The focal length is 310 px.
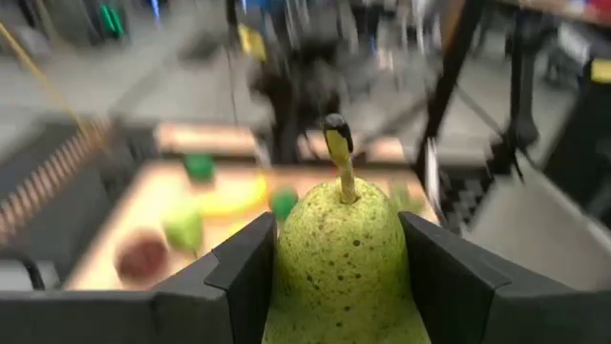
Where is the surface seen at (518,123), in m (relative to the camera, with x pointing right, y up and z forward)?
(0.538, 0.131, 0.782)

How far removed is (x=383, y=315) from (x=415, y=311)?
0.014 meters

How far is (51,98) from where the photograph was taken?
2.722m

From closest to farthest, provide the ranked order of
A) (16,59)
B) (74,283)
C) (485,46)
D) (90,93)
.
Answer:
(74,283) < (90,93) < (16,59) < (485,46)

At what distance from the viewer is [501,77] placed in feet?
14.380

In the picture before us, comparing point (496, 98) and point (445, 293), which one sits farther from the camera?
point (496, 98)

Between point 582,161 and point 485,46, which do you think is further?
point 485,46

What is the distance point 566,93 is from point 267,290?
16.100 ft

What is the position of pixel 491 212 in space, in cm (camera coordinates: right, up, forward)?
(122.5, -25.1, 205.5)

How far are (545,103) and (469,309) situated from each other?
4306mm

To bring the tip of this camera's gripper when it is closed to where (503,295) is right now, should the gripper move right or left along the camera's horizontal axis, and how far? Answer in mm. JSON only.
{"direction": "right", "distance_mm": 25}

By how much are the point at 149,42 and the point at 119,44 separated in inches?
13.97

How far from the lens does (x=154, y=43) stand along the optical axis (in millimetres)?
4107

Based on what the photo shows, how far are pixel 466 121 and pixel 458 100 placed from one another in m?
0.573

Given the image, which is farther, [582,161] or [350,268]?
[582,161]

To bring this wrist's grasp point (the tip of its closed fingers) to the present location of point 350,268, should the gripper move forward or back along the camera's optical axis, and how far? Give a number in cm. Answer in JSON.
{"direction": "back", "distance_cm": 3.1}

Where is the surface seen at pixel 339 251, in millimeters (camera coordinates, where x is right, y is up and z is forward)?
(8, -19, 79)

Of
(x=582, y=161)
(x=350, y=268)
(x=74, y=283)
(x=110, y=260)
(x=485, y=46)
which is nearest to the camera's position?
(x=350, y=268)

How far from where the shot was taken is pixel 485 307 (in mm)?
60

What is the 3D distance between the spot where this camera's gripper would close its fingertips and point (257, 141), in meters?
0.441

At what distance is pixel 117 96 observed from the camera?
2.862 metres

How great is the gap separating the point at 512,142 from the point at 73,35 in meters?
4.775

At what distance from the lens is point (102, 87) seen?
2992 mm

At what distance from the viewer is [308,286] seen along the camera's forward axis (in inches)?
3.15

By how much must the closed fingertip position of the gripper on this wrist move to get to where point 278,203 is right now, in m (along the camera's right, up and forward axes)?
(-0.072, -0.039, 0.531)

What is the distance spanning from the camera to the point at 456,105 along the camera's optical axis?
3.479m

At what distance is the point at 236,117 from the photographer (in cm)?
279.7
